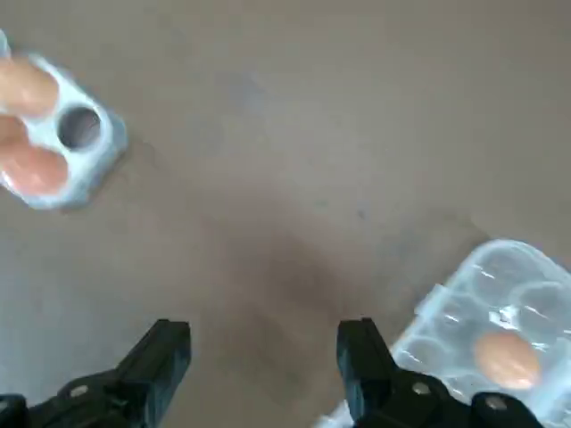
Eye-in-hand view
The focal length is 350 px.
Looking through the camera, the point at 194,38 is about 30.4 cm away.
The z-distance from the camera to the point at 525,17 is 28.5 cm.
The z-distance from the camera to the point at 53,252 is 32.5 cm.
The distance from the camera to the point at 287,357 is 31.7 cm.
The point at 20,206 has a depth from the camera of 32.5 cm.
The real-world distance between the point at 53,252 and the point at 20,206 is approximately 5.3 cm.
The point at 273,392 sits 32.0 cm from the camera.
